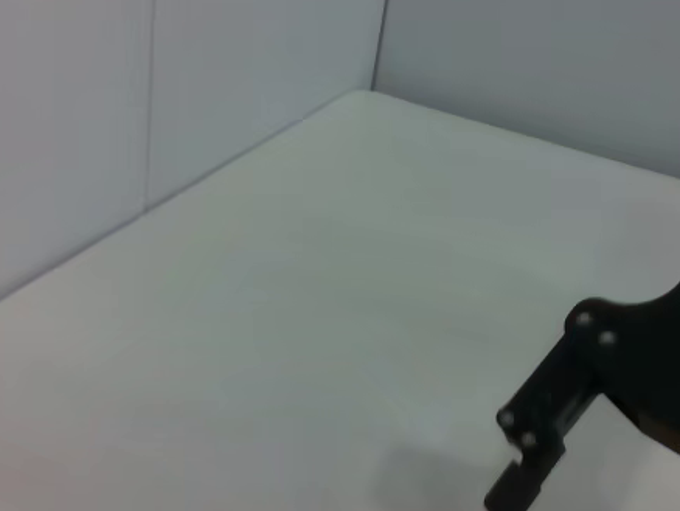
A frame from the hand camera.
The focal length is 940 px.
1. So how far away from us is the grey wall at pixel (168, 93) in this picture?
Maybe 61.7 centimeters.
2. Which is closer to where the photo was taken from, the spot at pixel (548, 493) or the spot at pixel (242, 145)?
It looks like the spot at pixel (548, 493) is nearer.
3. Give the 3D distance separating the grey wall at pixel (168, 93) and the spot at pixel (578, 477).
About 34.7 centimeters.
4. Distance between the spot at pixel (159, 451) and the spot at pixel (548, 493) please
About 19.0 centimeters, straight-line.
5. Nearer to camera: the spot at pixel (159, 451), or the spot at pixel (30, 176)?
Closer: the spot at pixel (159, 451)
